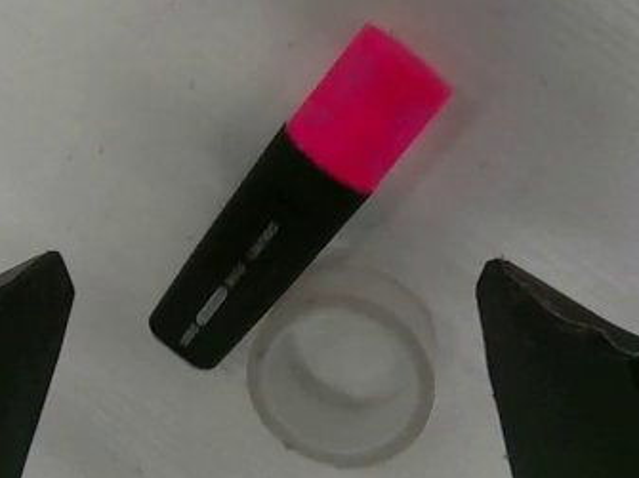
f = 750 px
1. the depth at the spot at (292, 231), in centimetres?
18.7 centimetres.
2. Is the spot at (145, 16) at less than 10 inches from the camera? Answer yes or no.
Yes.
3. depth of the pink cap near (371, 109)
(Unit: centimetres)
17.1 centimetres.
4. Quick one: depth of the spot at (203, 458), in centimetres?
23.7 centimetres.
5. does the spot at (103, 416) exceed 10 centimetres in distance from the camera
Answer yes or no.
Yes.
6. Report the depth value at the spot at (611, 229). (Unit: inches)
7.3 inches.
